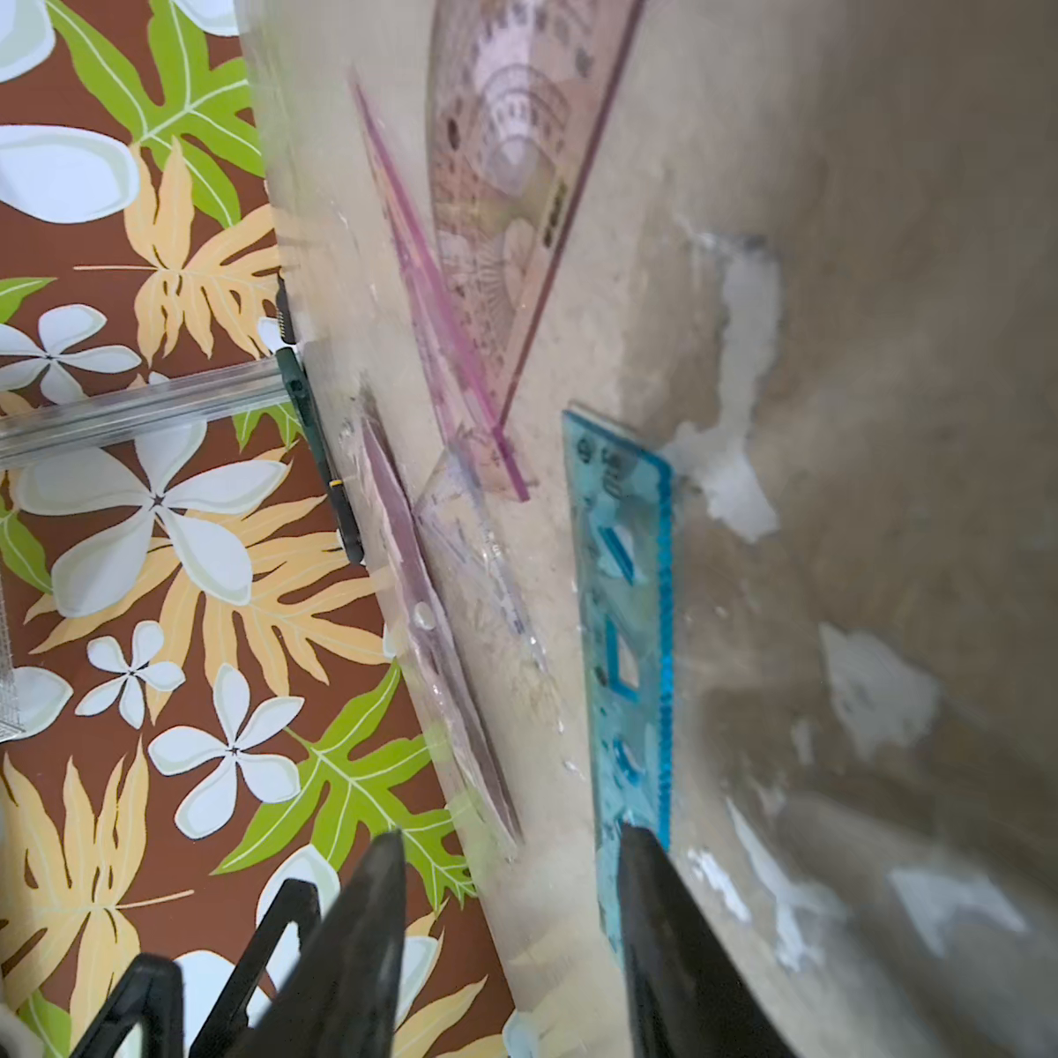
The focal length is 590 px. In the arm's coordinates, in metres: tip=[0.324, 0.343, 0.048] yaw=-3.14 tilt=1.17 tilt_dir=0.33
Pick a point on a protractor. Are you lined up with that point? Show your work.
Protractor: at (522, 56)
Spot straight below the gripper: (696, 771)
Offset right in the image ≈ -0.071 m
Offset up in the image ≈ 0.088 m
Image right, in the arm's axes = (cos(yaw), sin(yaw)) = (cos(-3.14), sin(-3.14)) = (-1.000, -0.002)
Image up, in the arm's axes = (-sin(yaw), cos(yaw)) = (0.002, -1.000)
Move = offset right * image right + offset up * image up = -0.071 * (-1.000, -0.002) + 0.088 * (0.002, -1.000) = (0.071, -0.088) m
Target = tip + move = (0.324, 0.343) + (0.071, -0.088) = (0.395, 0.255) m
Length of the move = sqrt(0.071^2 + (-0.088)^2) = 0.113 m
Lined up (within 0.02 m)? 0.113 >= 0.02, so no
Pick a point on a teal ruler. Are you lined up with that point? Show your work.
Teal ruler: at (616, 475)
Spot straight below the gripper: (696, 771)
Offset right in the image ≈ -0.034 m
Offset up in the image ≈ 0.039 m
Image right, in the arm's axes = (cos(yaw), sin(yaw)) = (cos(-3.14), sin(-3.14)) = (-1.000, -0.002)
Image up, in the arm's axes = (-sin(yaw), cos(yaw)) = (0.002, -1.000)
Move = offset right * image right + offset up * image up = -0.034 * (-1.000, -0.002) + 0.039 * (0.002, -1.000) = (0.034, -0.039) m
Target = tip + move = (0.324, 0.343) + (0.034, -0.039) = (0.358, 0.304) m
Length of the move = sqrt(0.034^2 + (-0.039)^2) = 0.052 m
Lined up (within 0.02 m)? 0.052 >= 0.02, so no
